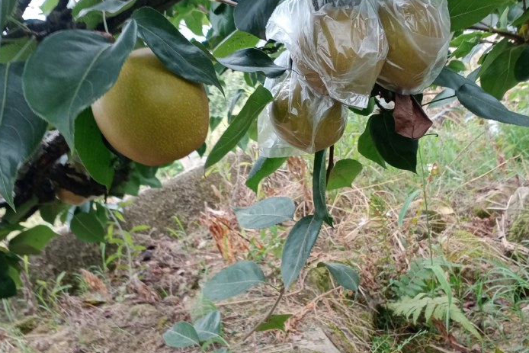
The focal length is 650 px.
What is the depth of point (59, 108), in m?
0.44
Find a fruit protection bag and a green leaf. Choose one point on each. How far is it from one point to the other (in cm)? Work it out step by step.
Fruit protection bag: pixel (410, 27), depth ≈ 59.1 cm
Green leaf: pixel (73, 74), depth ≈ 44.6 cm
Gap in the image plane ≈ 27.0 cm
Depth gap = 59.1 - 44.6 = 14.5 cm
Straight-line distance = √(gap in the image plane² + depth gap²) = √(27.0² + 14.5²) = 30.6 cm
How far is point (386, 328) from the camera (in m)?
1.95
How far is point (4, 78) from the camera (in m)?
0.52
